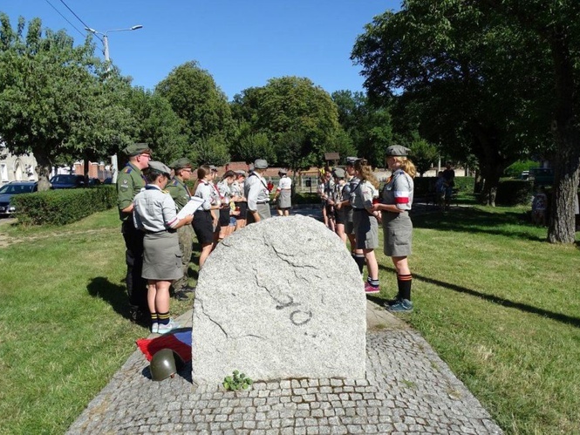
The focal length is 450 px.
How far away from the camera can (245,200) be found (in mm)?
9751

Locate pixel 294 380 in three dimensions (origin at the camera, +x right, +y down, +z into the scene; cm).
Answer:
(3, 135, 372)

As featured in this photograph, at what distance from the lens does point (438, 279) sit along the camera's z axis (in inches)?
296

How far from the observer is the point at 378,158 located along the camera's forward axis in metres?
70.5

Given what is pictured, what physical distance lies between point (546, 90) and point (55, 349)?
13563 millimetres

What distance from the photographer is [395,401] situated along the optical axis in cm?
337

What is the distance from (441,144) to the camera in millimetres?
22978

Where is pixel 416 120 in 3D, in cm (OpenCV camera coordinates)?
(597, -458, 2135)

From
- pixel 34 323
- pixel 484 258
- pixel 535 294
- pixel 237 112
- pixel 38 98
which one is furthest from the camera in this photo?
pixel 237 112

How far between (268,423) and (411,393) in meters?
1.15

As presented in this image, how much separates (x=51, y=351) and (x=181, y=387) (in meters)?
2.00

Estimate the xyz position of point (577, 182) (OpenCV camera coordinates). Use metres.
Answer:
(6.97, -0.85, 11.06)

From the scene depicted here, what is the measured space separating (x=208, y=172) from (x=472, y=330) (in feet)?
16.4

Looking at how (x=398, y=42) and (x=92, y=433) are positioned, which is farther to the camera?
(x=398, y=42)

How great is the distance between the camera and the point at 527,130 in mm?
13924

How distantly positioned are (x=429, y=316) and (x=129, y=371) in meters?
3.47

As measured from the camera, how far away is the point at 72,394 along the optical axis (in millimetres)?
3782

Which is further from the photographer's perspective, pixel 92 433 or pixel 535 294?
pixel 535 294

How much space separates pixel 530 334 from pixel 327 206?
7.44m

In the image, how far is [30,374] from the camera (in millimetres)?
4232

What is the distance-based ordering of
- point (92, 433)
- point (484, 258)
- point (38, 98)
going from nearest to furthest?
1. point (92, 433)
2. point (484, 258)
3. point (38, 98)

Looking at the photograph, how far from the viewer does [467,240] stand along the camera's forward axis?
11.6 m

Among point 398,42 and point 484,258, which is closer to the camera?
point 484,258
